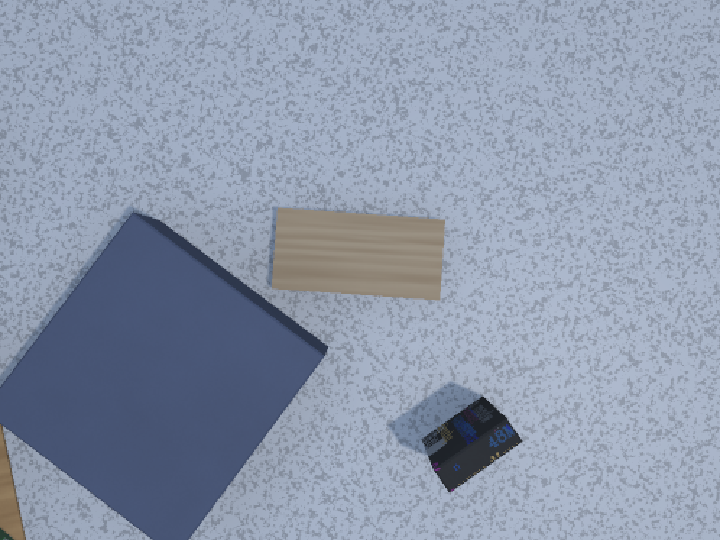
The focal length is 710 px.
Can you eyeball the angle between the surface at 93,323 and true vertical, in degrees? ~90°
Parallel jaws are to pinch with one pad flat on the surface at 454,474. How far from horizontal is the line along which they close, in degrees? ~90°
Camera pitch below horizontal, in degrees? ~89°
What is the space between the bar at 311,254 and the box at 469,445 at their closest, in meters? ~0.046 m
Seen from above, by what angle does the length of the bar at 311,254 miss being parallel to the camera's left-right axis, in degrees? ~4°
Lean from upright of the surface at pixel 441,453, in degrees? ~0°
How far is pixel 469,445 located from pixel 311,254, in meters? ~0.101 m
